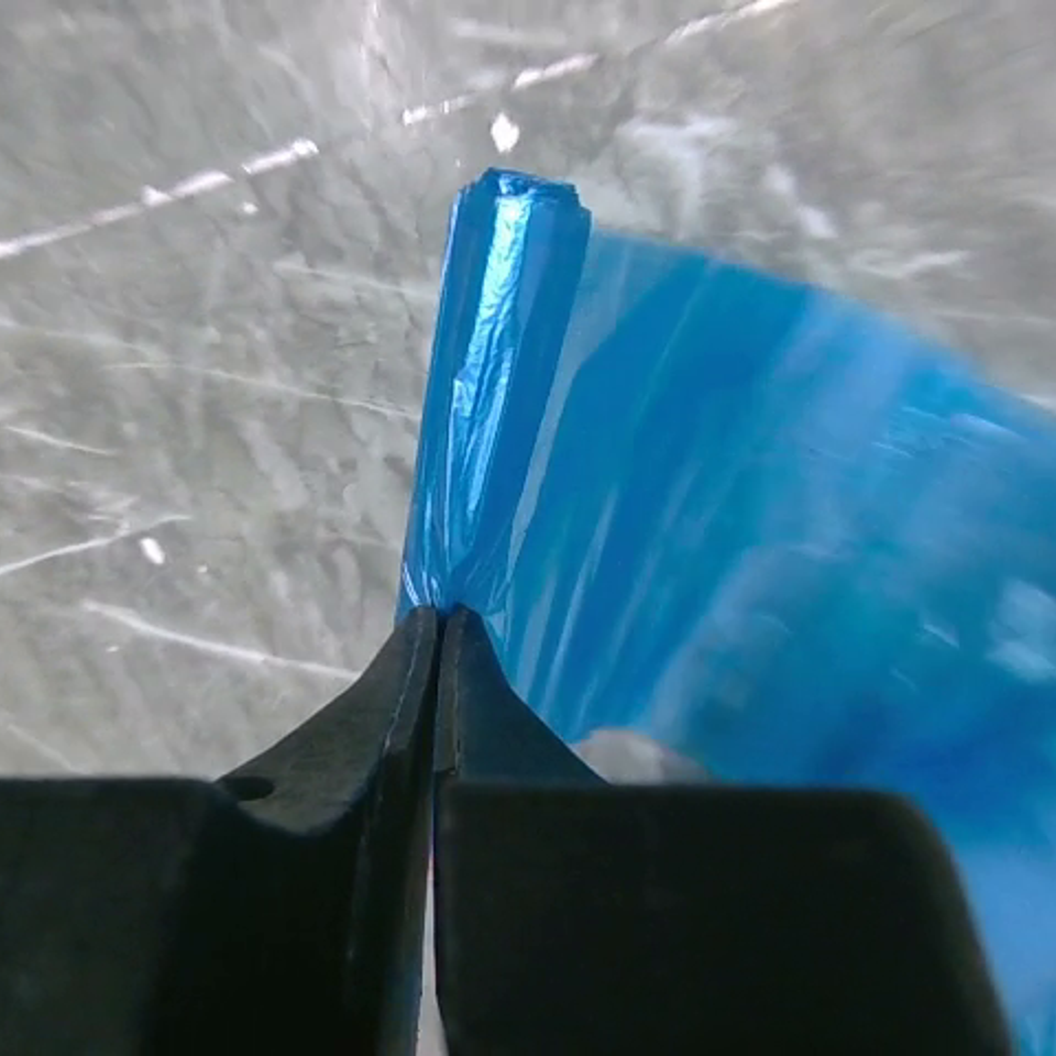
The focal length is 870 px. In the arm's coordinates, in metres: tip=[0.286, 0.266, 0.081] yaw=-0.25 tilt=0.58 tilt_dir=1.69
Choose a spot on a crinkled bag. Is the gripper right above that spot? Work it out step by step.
Crinkled bag: at (744, 526)
Going straight down, the gripper lands at: (515, 513)
Offset right in the image ≈ 0.053 m
Offset up in the image ≈ 0.001 m
Image right, in the arm's axes = (cos(yaw), sin(yaw)) = (cos(-0.25), sin(-0.25)) = (0.969, -0.247)
Image up, in the arm's axes = (-sin(yaw), cos(yaw)) = (0.247, 0.969)
Move = offset right · image right + offset up · image up = 0.053 · (0.969, -0.247) + 0.001 · (0.247, 0.969) = (0.052, -0.012) m
Target = tip + move = (0.286, 0.266) + (0.052, -0.012) = (0.338, 0.254) m
Length of the move = √(0.052² + (-0.012)²) = 0.053 m
Lined up (within 0.02 m)? 0.053 ≥ 0.02, so no
